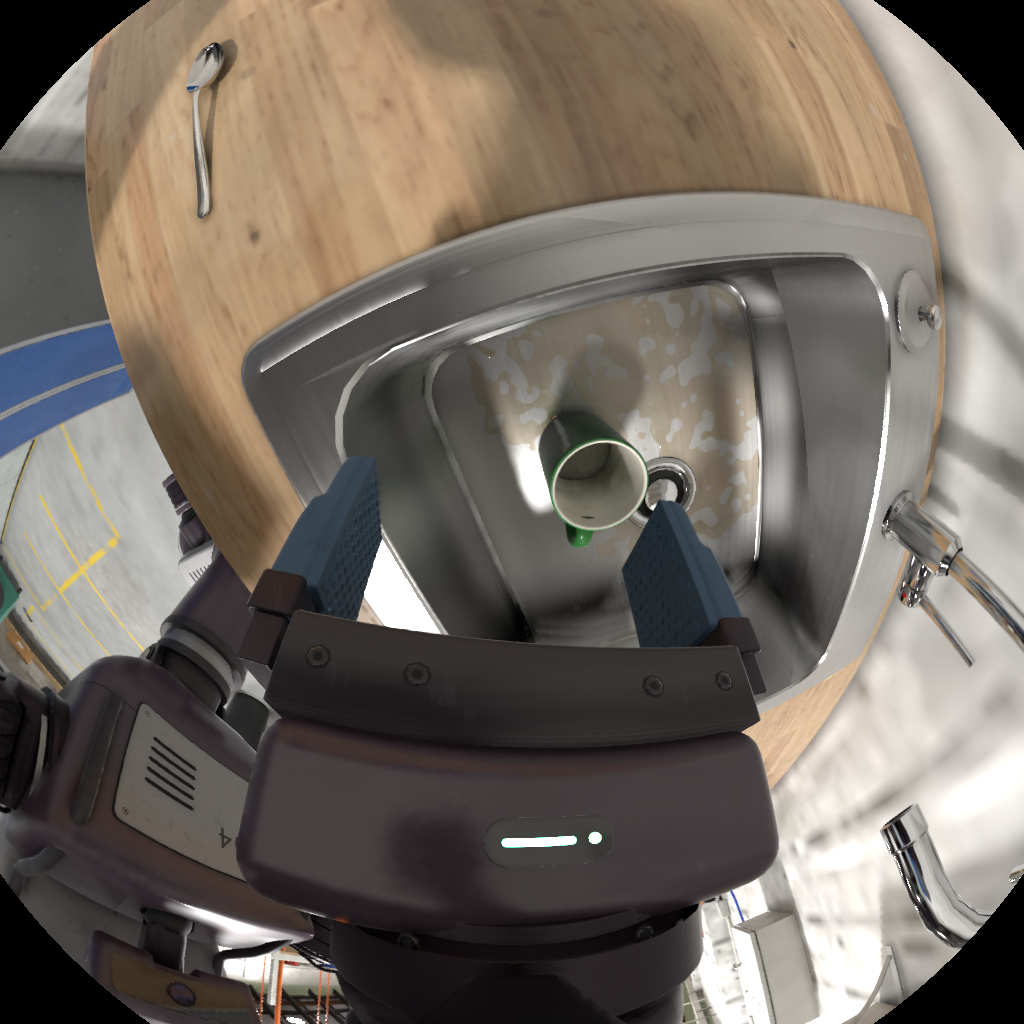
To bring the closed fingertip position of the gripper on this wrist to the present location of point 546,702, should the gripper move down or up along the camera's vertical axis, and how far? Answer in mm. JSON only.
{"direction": "down", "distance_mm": 29}

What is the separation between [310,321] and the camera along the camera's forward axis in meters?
0.145

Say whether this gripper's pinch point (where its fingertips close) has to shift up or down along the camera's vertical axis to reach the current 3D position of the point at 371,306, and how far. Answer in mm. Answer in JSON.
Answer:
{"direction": "up", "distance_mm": 97}

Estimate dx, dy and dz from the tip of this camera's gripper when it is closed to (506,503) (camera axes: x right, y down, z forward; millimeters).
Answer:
(-7, -12, 264)

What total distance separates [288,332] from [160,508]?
1742 millimetres

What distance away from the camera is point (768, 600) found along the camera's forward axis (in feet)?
1.444

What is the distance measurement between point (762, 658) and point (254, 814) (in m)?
0.540

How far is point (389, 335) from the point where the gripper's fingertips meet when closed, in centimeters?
10.4

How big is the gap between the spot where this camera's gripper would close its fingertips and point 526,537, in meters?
0.288

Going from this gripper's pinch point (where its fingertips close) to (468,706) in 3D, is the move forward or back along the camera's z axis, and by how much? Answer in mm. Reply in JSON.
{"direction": "back", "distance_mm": 76}

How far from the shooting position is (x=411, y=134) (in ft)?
0.351

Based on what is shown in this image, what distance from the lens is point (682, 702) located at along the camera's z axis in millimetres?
61

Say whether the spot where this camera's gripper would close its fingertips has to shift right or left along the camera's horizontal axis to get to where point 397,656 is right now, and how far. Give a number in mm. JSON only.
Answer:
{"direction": "left", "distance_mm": 20}

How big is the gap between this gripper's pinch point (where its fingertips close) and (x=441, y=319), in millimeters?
98

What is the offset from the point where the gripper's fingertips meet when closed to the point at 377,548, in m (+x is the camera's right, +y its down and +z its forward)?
(-0.050, 0.010, 0.000)

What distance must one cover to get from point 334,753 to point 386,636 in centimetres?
2.3

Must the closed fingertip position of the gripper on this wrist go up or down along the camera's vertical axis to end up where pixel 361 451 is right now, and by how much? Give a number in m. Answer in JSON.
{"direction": "up", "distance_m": 0.038}

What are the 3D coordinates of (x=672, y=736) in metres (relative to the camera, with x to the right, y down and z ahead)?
(0.029, 0.040, 0.055)

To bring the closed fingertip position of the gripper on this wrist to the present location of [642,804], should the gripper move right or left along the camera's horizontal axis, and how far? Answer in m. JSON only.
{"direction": "right", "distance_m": 0.020}

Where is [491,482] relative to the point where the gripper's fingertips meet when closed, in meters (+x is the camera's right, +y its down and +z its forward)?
(-0.022, -0.033, 0.252)
